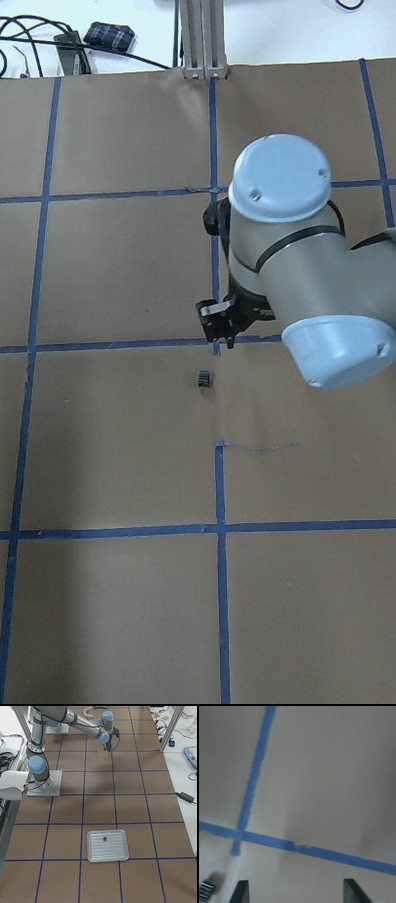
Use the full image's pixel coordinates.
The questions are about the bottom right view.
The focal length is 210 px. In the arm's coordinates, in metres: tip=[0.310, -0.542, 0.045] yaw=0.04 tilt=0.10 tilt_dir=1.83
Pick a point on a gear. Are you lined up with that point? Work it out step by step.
Gear: at (206, 890)
Where the gripper would land: (293, 870)
Error right in the image ~ -0.087 m
Error up in the image ~ -0.019 m
Image right, in the arm's axes = (cos(yaw), sin(yaw)) = (cos(0.04), sin(0.04)) = (0.999, 0.040)
Image up, in the arm's axes = (-sin(yaw), cos(yaw)) = (-0.040, 0.999)
Move = error right * image right + error up * image up = -0.087 * (0.999, 0.040) + (-0.019) * (-0.040, 0.999) = (-0.086, -0.022) m
Goal = tip + move = (0.310, -0.542) + (-0.086, -0.022) = (0.224, -0.564) m
Length of the move = sqrt((-0.086)**2 + (-0.022)**2) = 0.089 m
Lined up (within 0.02 m)? 0.089 >= 0.02, so no
